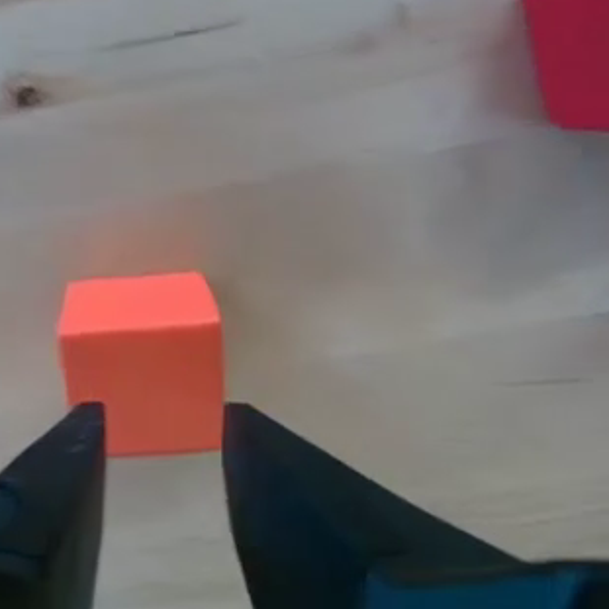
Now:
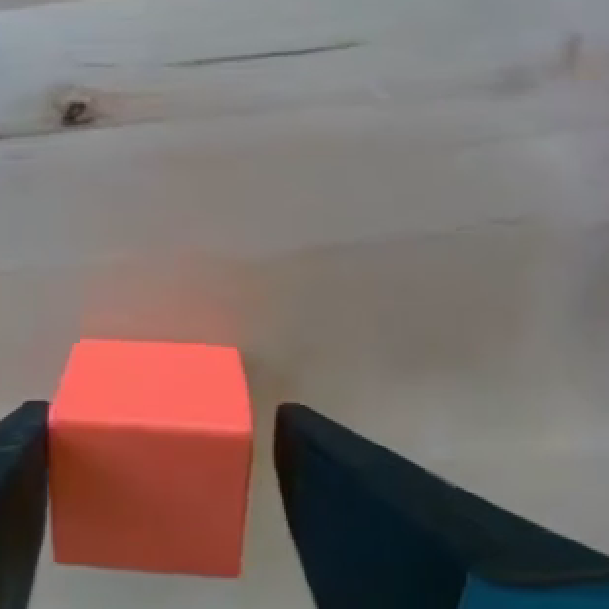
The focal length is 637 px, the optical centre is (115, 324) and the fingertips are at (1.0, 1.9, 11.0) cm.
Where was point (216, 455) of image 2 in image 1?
[193, 344]
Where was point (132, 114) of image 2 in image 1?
[74, 93]
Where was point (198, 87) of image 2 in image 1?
[124, 66]
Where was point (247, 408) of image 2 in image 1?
[215, 306]
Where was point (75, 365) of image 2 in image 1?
[70, 302]
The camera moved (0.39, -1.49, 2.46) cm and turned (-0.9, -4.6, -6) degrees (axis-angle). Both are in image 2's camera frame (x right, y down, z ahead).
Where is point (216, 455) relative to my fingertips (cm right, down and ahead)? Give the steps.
Match in image 1: (193, 344)
Lens distortion: small
Without the rotation = (193, 344) rotated by (0.9, 4.6, 6) degrees = (243, 345)
Shift in y = 345 - 455 = -110 px
Pixels from centre = 345 - 324 = 21 px
Depth = (focal length * move down - pixels from centre * move ahead) / shift = (637 * (-1.49) - 21 * 2.46) / (-110) = (-949.13 - 51.66) / (-110) = -1000.79 / (-110) = 9.1 cm
Right of the camera = (x - centre x) * depth / focal length = (216 - 115) * 9.1 / 637 = 1.4 cm
Down from the camera = (y - centre y) * depth / focal length = (455 - 324) * 9.1 / 637 = 1.9 cm
Offset = (right, down, depth) - fingertips = (1.4, 1.9, 9.1) - (1.0, 1.9, 11.0) = (0.4, 0.0, -1.9) cm
Would closing now pinch that exact spot? yes
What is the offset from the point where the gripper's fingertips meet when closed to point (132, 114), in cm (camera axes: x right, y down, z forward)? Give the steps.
Match in image 1: (74, 93)
Lens distortion: small
Without the rotation = (74, 93) rotated by (0.9, 4.6, 6) degrees = (150, 81)
Shift in y = 81 - 114 = -33 px
Pixels from centre = 81 - 324 = -243 px
Depth = (focal length * move down - pixels from centre * move ahead) / shift = (637 * (-1.49) - (-243) * 2.46) / (-33) = (-949.13 - (-597.78)) / (-33) = -351.35 / (-33) = 10.6 cm
Right of the camera = (x - centre x) * depth / focal length = (132 - 115) * 10.6 / 637 = 0.3 cm
Down from the camera = (y - centre y) * depth / focal length = (114 - 324) * 10.6 / 637 = -3.5 cm
Offset = (right, down, depth) - fingertips = (0.3, -3.5, 10.6) - (1.0, 1.9, 11.0) = (-0.7, -5.4, -0.4) cm
Would closing now pinch that exact spot? no
